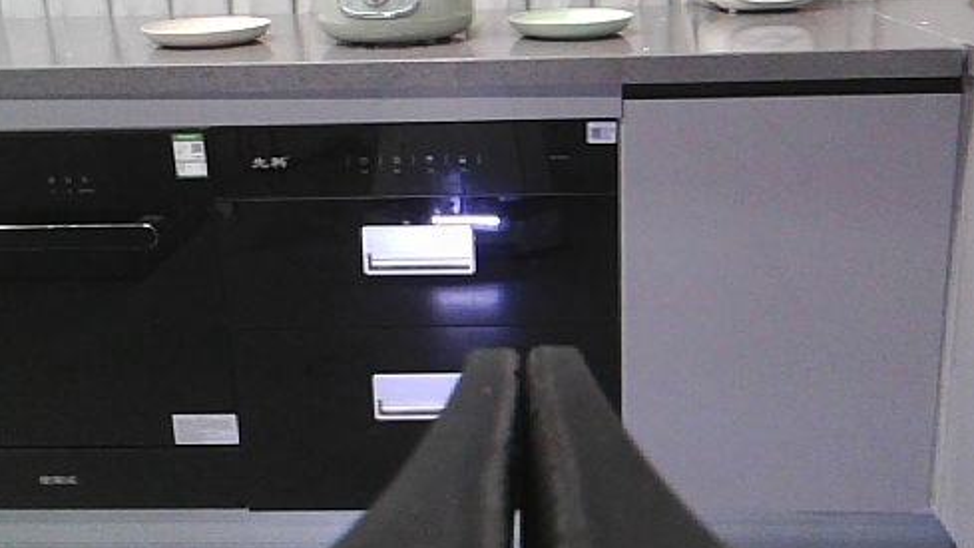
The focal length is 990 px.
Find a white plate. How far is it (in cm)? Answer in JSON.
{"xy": [586, 20], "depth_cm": 156.2}
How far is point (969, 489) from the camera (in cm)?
137.9
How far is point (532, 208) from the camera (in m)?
1.405
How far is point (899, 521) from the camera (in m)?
1.522
